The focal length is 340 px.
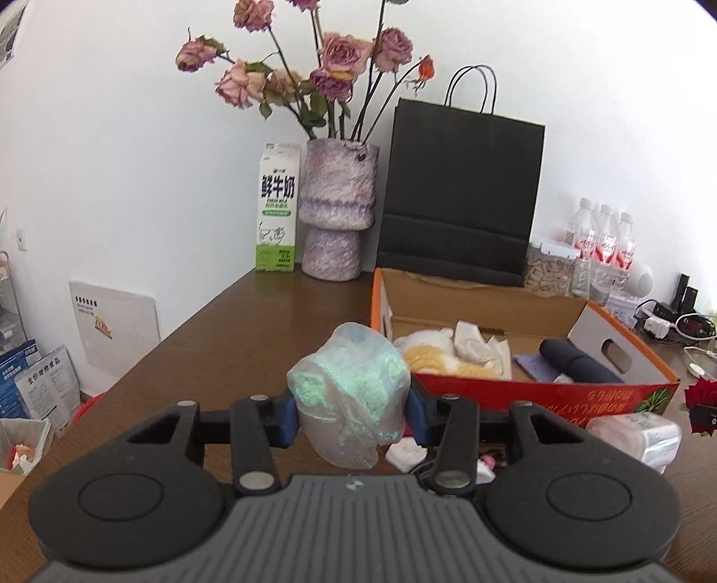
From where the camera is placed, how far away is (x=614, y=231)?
552 mm

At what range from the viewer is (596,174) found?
54.4cm

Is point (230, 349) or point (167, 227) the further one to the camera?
point (167, 227)

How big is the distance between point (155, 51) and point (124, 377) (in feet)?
2.613

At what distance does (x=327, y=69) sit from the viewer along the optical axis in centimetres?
37.2

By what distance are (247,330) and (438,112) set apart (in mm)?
444

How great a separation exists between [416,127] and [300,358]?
401mm

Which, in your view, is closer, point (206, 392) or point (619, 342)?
point (206, 392)

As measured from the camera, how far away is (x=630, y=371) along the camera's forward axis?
0.296 metres

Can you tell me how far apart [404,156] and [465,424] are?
1.635 ft

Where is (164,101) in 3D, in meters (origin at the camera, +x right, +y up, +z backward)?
(-0.457, 0.473, -0.596)

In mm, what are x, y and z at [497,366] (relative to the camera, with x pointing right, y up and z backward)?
(132, -62, -289)

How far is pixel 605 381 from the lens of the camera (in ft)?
0.890

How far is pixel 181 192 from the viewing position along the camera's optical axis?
0.674 meters

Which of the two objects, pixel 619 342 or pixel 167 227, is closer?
pixel 619 342

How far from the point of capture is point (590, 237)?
0.551 meters

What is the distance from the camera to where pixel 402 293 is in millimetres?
440

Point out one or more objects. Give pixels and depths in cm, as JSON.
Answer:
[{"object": "milk carton", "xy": [277, 206], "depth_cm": 56.6}, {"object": "orange cardboard box", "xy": [529, 390], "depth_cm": 22.0}, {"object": "dark blue roll", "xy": [578, 363], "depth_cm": 30.2}]
